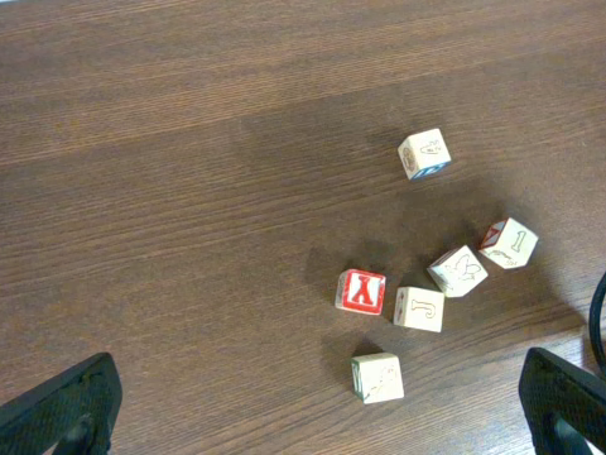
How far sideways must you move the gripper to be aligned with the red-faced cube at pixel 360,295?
2.8 cm to the right
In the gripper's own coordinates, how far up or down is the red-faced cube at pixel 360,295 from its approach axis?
11.0 cm down
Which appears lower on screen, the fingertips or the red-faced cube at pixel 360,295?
the fingertips
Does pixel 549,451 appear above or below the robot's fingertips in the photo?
below
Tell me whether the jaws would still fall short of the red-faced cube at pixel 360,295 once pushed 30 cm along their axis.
nope
